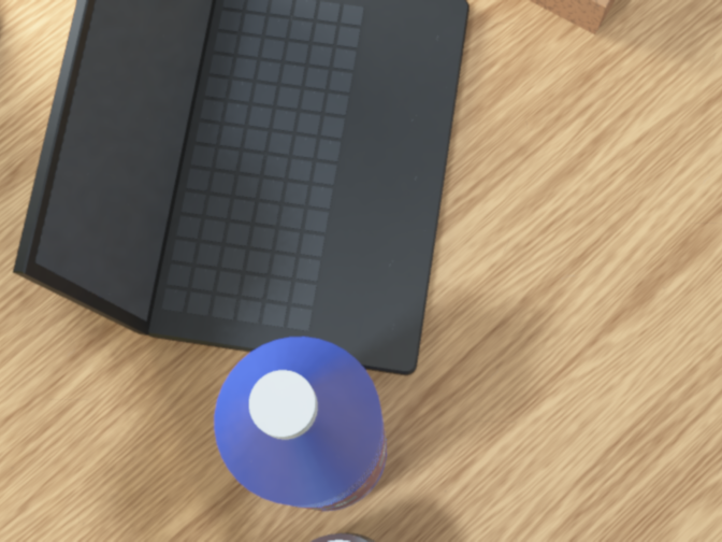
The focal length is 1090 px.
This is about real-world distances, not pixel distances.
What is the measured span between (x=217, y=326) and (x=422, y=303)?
6.03 inches

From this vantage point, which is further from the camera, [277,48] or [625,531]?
[277,48]

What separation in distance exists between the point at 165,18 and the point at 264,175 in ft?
0.449

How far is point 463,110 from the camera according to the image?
0.853 meters

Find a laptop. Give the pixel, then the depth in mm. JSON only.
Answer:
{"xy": [249, 170], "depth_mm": 834}

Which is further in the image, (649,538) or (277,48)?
(277,48)

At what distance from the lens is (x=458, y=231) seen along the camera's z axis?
83.1 cm

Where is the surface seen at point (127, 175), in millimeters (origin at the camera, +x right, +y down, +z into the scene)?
(-160, -65, 747)

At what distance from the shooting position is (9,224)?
845 millimetres

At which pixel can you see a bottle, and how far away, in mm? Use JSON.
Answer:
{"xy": [302, 425], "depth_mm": 491}

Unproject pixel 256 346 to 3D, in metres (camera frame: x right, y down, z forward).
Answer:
(-0.077, 0.056, 0.804)

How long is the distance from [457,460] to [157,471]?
21.9 centimetres

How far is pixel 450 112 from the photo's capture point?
84.0 centimetres

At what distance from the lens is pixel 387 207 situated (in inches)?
32.46

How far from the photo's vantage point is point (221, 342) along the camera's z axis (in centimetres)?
80.5

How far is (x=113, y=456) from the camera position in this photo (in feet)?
2.628

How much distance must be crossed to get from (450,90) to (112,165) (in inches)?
10.73

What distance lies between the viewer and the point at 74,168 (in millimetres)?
676

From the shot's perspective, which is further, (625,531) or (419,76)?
(419,76)
